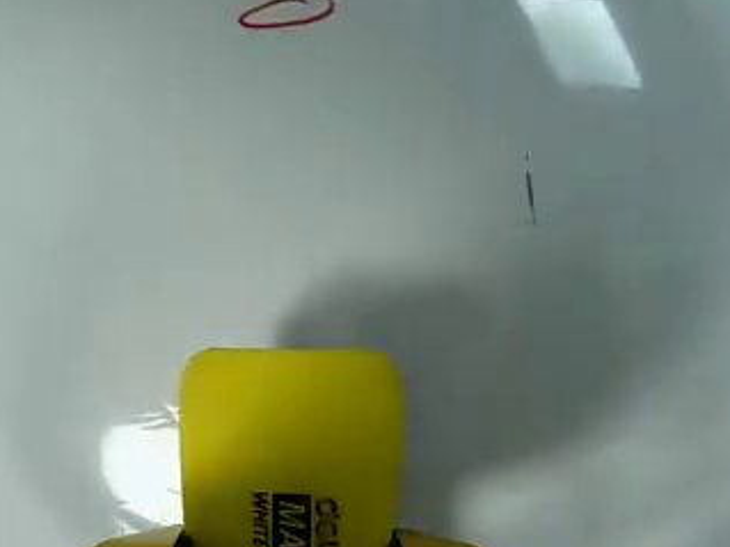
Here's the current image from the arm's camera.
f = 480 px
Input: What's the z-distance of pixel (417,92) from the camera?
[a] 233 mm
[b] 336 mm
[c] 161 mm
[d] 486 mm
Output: [c] 161 mm
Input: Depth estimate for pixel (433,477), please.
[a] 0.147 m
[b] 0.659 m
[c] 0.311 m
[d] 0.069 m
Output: [a] 0.147 m
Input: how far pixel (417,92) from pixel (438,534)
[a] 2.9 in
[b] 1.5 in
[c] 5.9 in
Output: [c] 5.9 in
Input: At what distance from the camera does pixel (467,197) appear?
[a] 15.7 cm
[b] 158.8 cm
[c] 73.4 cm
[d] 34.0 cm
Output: [a] 15.7 cm
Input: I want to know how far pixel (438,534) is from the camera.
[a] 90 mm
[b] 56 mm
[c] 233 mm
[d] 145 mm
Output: [d] 145 mm
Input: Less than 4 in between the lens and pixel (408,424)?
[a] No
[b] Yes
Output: [a] No
